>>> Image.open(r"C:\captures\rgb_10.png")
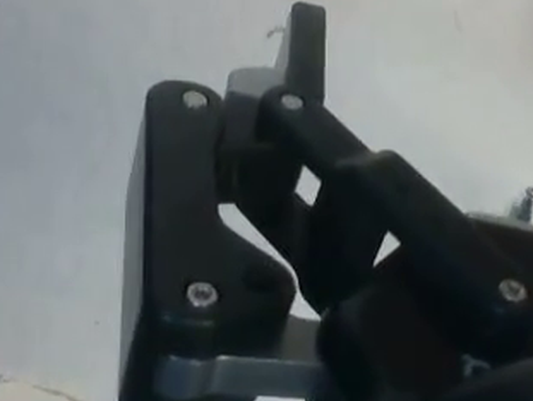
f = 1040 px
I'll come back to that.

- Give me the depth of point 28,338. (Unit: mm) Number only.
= 598
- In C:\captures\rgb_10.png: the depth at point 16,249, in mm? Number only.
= 551
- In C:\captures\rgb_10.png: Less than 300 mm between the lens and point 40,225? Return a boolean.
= False
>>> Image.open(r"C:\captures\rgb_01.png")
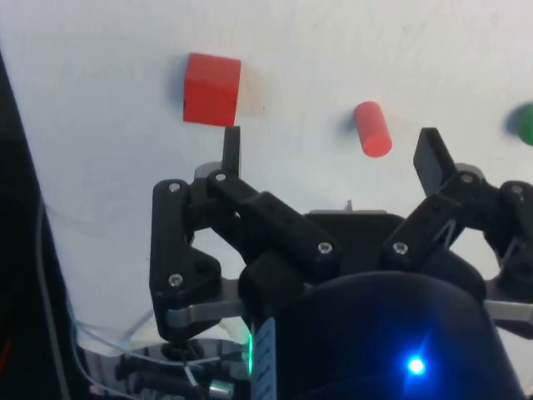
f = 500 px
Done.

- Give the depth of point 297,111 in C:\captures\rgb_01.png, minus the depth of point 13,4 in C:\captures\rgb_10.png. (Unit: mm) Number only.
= 85
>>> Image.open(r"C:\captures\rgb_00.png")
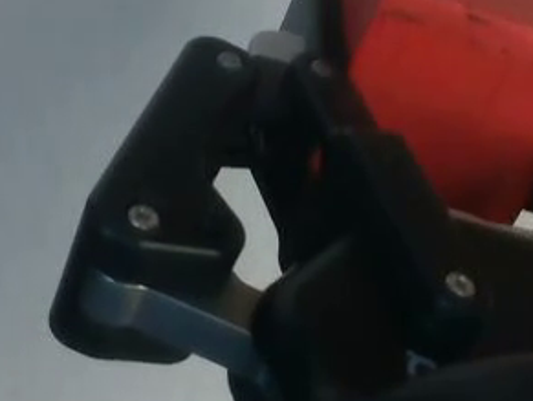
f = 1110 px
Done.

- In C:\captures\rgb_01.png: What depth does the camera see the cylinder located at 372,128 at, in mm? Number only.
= 496
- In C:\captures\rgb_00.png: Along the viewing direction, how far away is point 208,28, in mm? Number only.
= 398
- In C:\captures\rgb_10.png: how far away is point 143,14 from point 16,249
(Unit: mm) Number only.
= 159
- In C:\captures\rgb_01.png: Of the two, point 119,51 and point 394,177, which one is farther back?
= point 394,177
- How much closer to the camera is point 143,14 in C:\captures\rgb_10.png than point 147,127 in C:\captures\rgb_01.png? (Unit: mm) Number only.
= 96
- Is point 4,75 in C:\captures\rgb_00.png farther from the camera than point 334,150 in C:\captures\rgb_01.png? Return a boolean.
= False
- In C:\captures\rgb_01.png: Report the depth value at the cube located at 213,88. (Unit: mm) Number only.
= 465
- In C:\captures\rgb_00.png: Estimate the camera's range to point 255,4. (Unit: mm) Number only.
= 393
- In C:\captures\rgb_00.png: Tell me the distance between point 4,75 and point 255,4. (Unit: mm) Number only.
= 94
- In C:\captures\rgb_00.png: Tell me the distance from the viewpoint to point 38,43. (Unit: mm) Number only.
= 398
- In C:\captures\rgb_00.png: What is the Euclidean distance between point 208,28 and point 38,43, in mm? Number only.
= 60
